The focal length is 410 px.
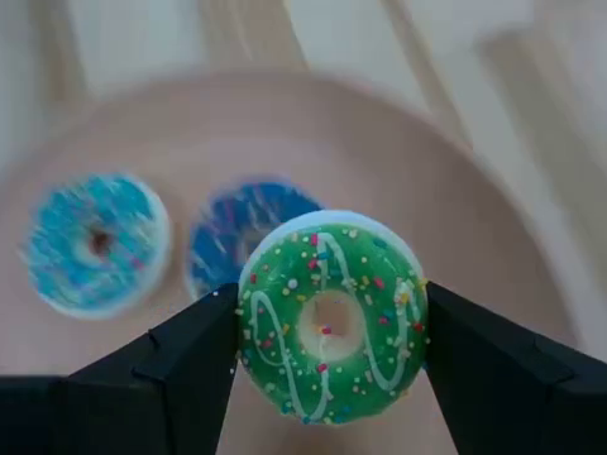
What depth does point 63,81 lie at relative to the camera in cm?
16.1

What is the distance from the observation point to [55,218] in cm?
12.1

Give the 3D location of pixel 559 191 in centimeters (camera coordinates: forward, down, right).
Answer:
(12.8, -1.1, 7.9)

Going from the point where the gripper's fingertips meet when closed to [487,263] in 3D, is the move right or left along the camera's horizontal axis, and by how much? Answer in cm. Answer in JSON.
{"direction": "right", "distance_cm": 4.0}

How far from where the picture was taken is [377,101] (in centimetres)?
11.7

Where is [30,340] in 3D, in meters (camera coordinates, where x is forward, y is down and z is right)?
(0.127, 0.036, -0.087)

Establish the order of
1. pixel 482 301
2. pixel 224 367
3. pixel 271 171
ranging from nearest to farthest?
1. pixel 224 367
2. pixel 482 301
3. pixel 271 171

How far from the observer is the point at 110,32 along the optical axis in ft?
0.539

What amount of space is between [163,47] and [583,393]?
6.60 inches

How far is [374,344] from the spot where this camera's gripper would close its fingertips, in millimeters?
23

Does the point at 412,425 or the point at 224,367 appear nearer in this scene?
the point at 224,367

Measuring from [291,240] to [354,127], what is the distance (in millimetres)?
48

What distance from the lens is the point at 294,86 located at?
0.123 metres

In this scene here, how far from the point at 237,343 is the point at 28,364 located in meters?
0.079

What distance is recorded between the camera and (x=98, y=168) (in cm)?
13.0

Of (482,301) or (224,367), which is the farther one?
(482,301)

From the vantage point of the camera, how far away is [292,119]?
0.412ft

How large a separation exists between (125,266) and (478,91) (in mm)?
126

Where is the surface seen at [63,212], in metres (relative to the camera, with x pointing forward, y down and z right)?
(0.121, -0.004, -0.072)

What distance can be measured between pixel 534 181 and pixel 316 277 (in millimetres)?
85

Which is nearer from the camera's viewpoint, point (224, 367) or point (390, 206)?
point (224, 367)

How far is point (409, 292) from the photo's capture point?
0.087 meters

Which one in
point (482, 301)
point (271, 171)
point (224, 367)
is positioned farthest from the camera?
point (271, 171)

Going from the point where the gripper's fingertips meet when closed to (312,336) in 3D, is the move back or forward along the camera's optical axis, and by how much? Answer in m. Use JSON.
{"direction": "back", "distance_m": 0.018}

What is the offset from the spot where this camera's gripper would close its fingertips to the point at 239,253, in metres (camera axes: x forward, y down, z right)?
(0.003, -0.013, -0.025)

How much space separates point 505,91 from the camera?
138 mm

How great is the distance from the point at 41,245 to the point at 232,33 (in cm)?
10.2
